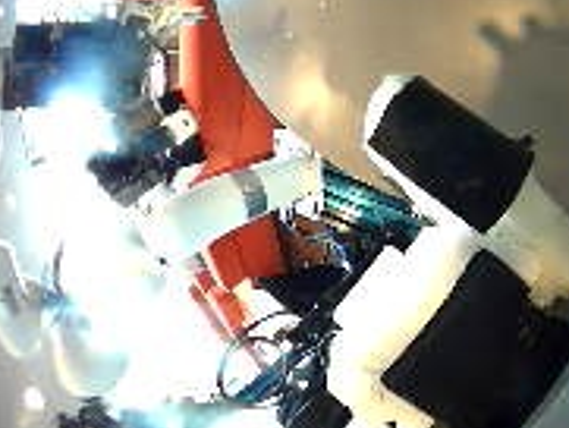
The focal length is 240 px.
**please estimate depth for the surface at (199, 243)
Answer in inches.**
14.9

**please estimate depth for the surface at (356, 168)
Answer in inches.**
12.2

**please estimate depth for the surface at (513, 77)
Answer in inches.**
4.8

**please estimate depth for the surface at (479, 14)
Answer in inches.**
4.6

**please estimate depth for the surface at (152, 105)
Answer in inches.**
8.6

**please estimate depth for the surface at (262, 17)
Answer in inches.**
12.2

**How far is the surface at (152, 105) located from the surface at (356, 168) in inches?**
10.3

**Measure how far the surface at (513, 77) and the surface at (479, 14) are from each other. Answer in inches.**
2.5

